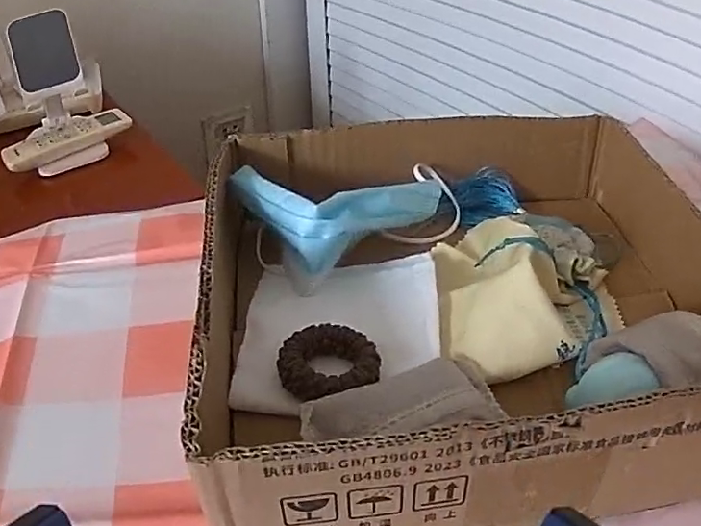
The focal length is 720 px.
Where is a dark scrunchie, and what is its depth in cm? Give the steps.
Position in the image: (329, 356)
Edge pixels: (278, 373), (374, 344)
Apparent size = √((374 − 278)² + (373 − 344)²) = 100 px
True size ≈ 4.7 cm
Distance = focal length × true size ÷ apparent size = 720 × 4.7 ÷ 100 = 33.8 cm
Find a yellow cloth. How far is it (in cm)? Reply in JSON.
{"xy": [508, 297], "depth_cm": 33.5}
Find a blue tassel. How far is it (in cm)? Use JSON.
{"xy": [483, 198], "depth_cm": 44.8}
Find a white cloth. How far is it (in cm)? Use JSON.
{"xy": [363, 313], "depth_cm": 36.6}
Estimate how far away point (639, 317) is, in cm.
35.7
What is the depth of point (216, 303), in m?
0.328
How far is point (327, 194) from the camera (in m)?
0.450
